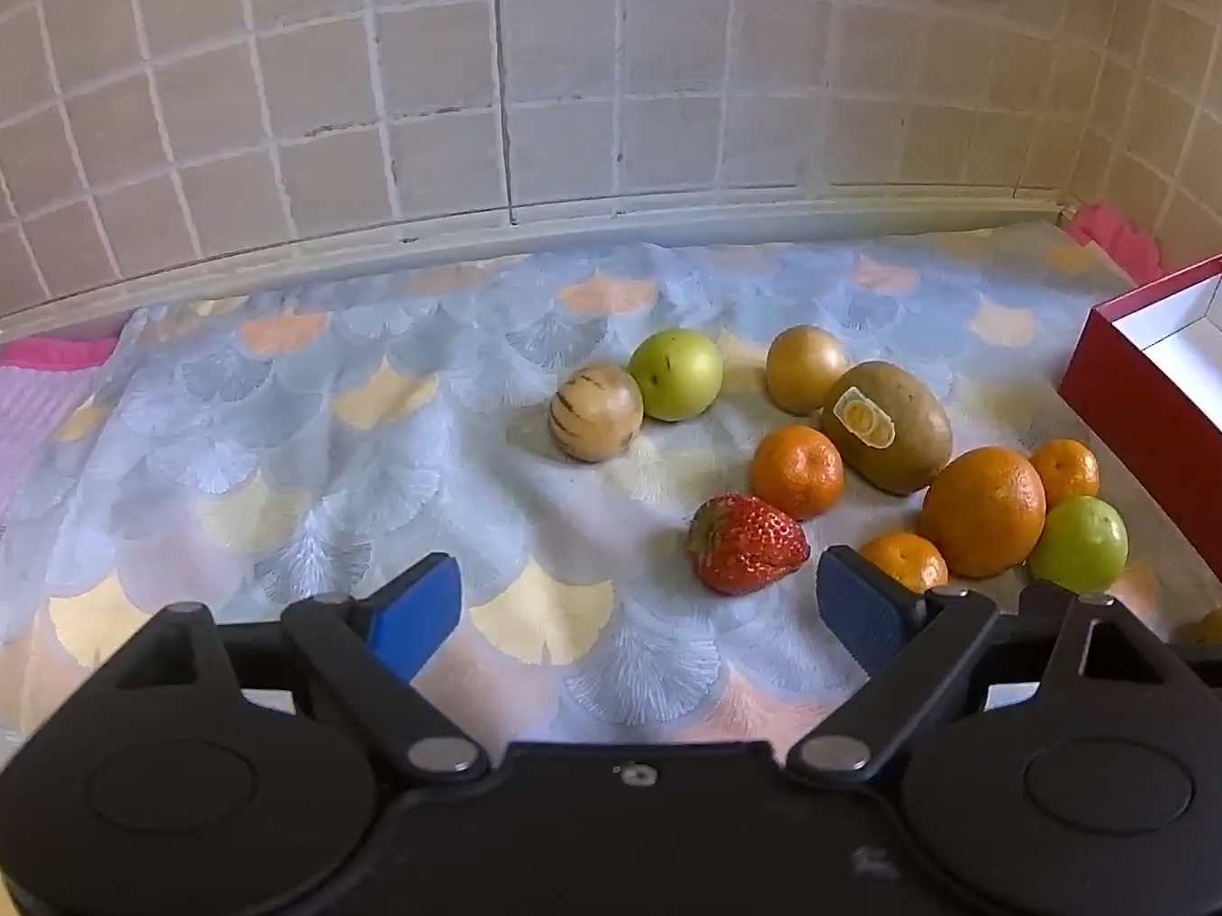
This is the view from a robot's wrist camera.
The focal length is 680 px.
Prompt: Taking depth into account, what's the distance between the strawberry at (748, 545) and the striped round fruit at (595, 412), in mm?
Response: 93

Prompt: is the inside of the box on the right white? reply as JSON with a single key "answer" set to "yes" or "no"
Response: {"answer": "yes"}

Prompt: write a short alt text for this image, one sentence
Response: A black two-fingered gripper faces an assortment of fruit on a pastel patterned cloth against a tiled wall.

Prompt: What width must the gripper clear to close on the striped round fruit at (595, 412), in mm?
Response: 44

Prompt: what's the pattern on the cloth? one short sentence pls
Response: It has overlapping fan or scale shapes in blue, yellow and peach.

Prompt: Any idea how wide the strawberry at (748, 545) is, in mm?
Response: 43

